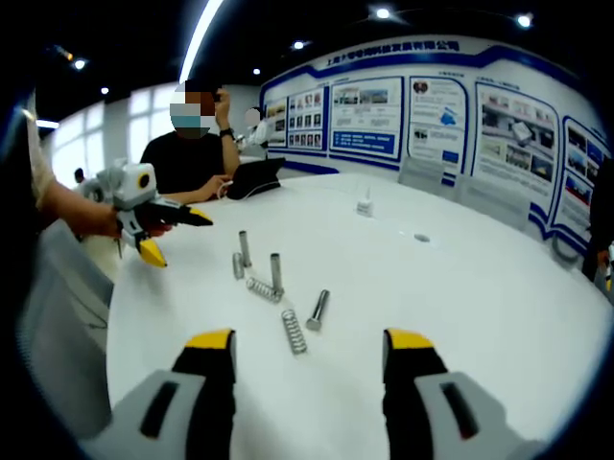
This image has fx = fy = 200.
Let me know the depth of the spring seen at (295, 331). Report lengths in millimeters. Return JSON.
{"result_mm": 197}
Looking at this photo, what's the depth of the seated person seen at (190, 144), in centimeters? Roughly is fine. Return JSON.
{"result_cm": 63}
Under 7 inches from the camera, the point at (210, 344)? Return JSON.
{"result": true}
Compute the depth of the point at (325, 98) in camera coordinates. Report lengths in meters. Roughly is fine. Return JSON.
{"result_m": 2.51}
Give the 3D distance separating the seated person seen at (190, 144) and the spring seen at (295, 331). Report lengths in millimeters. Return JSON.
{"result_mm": 774}
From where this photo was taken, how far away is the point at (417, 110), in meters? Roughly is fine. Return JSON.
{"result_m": 1.60}
